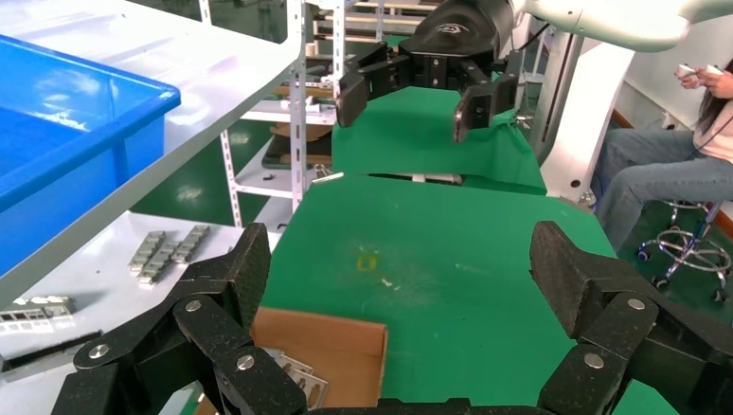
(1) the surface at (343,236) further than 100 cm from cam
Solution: No
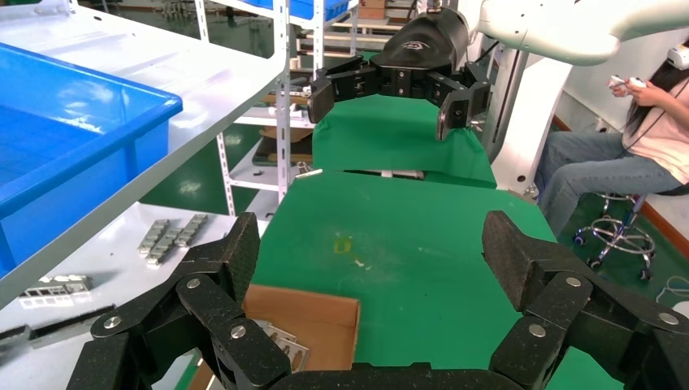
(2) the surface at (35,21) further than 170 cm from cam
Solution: No
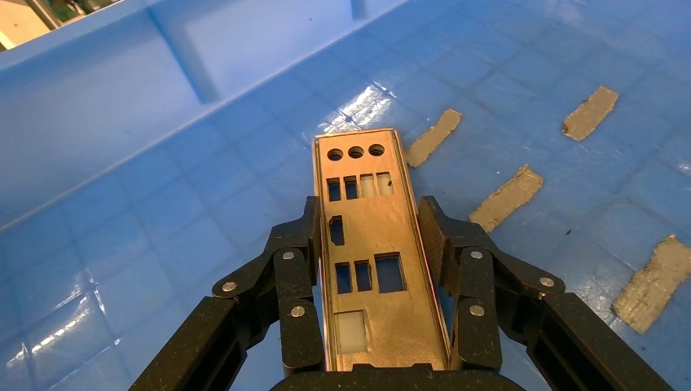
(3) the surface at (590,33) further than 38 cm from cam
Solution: No
